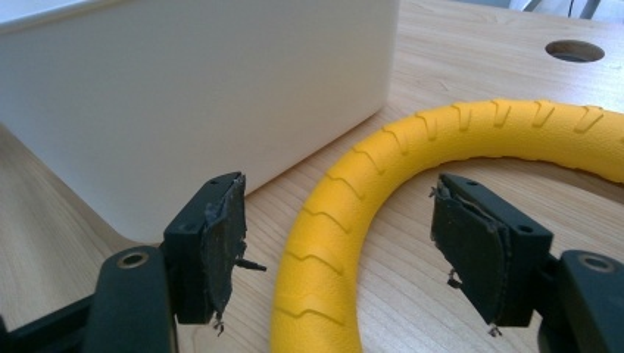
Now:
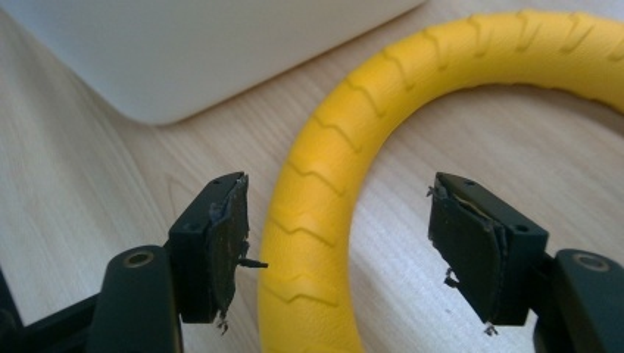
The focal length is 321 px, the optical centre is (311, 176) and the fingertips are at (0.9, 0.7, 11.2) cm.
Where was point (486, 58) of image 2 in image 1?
[469, 132]
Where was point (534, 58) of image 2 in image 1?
[511, 132]
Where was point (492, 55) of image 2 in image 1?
[473, 129]
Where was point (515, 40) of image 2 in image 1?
[492, 118]
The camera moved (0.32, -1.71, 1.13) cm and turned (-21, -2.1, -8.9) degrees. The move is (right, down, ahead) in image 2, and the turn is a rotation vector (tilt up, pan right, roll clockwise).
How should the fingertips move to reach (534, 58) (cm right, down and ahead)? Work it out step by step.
In image 1: (511, 132)
Lens distortion: too large to triangulate
Depth by eye ≈ 17.1 cm
Right of the camera ≈ 12.0 cm
Down from the camera ≈ -6.4 cm
Offset = (right, down, depth) - fingertips = (12.0, -6.4, 17.1) - (0.9, 0.7, 11.2) = (11.1, -7.1, 5.9) cm
Between the fingers? no
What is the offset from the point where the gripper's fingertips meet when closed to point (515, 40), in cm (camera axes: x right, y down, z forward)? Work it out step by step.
In image 1: (492, 118)
Lens distortion: too large to triangulate
Depth by eye ≈ 16.7 cm
Right of the camera ≈ 10.8 cm
Down from the camera ≈ -7.2 cm
Offset = (right, down, depth) - fingertips = (10.8, -7.2, 16.7) - (0.9, 0.7, 11.2) = (9.9, -7.9, 5.5) cm
Between the fingers? no
